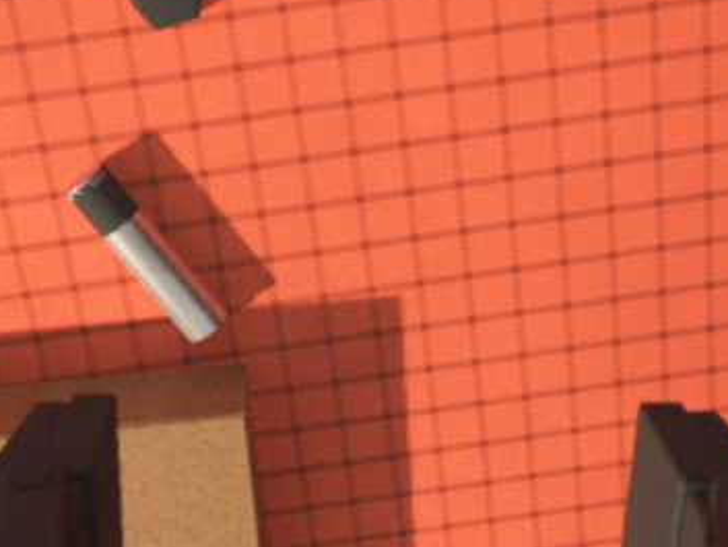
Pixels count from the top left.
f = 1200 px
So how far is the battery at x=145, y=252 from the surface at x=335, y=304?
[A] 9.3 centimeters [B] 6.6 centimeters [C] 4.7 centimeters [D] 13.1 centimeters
[C] 4.7 centimeters
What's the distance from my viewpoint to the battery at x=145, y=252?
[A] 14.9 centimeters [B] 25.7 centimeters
[B] 25.7 centimeters
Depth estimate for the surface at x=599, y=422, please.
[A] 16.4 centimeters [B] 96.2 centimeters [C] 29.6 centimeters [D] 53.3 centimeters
[C] 29.6 centimeters
